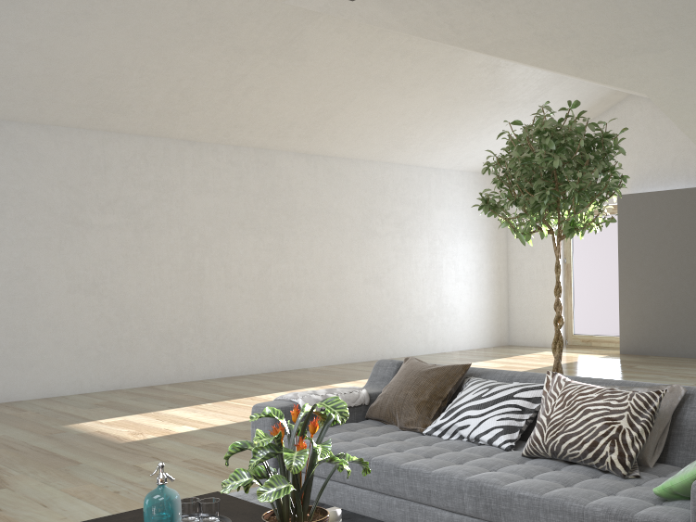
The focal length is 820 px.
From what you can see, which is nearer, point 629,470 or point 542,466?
point 629,470

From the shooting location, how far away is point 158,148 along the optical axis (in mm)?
9461

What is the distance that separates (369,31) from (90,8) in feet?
8.91

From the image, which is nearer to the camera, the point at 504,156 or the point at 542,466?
the point at 542,466

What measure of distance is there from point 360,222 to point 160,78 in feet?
12.4

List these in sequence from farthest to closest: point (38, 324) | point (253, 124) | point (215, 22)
point (253, 124), point (38, 324), point (215, 22)

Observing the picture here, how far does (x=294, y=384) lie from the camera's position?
904 centimetres

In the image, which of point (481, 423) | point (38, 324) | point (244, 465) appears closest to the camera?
point (481, 423)

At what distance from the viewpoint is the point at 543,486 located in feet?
9.15

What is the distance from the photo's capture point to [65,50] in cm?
764

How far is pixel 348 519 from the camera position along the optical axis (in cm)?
386

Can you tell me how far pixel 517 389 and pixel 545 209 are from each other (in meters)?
0.97

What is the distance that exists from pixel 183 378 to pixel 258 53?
374 cm

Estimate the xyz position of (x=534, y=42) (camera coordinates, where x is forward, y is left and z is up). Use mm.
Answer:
(7106, -1618, 1897)

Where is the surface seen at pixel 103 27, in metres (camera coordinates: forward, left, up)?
(7.46, 2.12, 2.03)

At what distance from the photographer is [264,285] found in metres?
10.3

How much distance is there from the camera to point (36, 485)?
483cm

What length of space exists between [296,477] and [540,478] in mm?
1072

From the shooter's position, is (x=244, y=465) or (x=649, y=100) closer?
(x=244, y=465)

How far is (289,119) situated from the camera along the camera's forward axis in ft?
32.1

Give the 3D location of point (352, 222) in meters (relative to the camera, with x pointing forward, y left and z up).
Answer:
(11.22, -0.07, 0.52)

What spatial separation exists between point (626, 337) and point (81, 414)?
733 cm

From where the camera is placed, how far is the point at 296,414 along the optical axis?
7.91 feet
